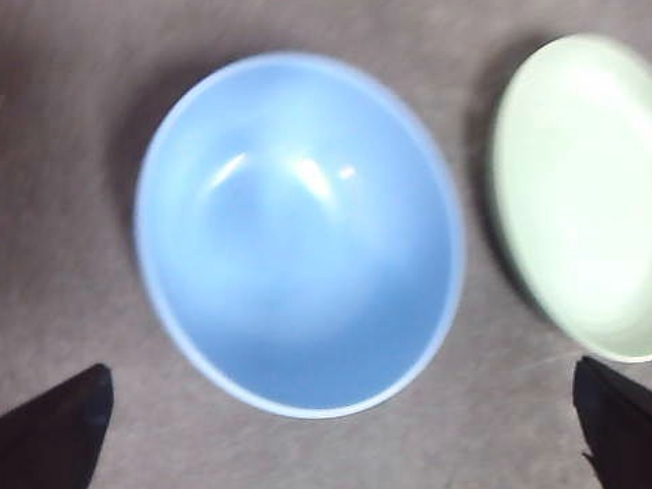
To center on the plate @ (x=604, y=194), the arm must translate right.
To grasp the bowl @ (x=301, y=232), the jaws have to slide left.
To be level with the bowl @ (x=301, y=232), the gripper must still advance 0.162m.
To be level with the plate @ (x=604, y=194), the gripper must still advance 0.284m.
